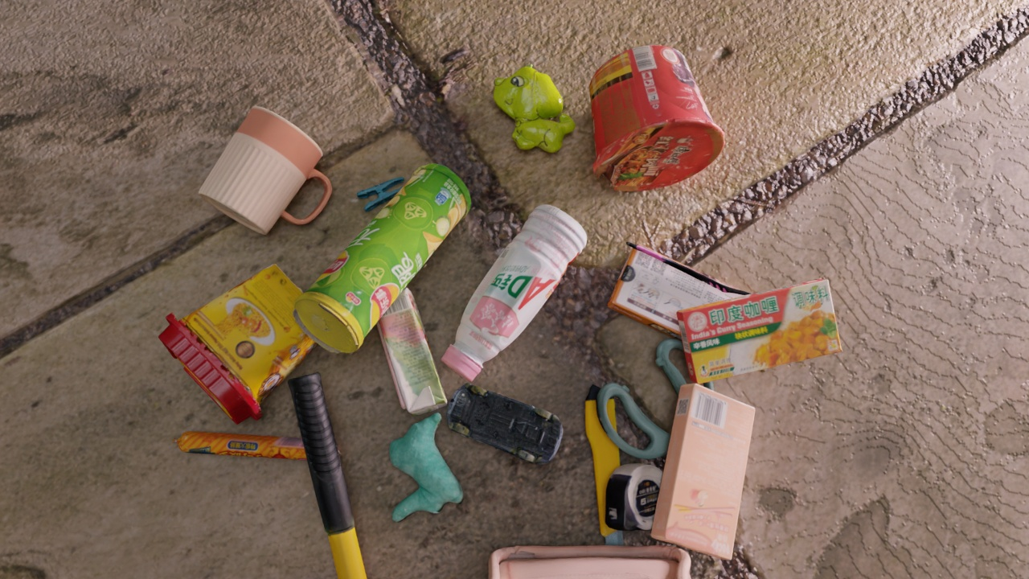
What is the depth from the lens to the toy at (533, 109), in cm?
83.4
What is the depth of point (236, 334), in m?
0.660
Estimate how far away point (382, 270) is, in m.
0.691
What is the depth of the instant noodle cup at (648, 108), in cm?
79.2
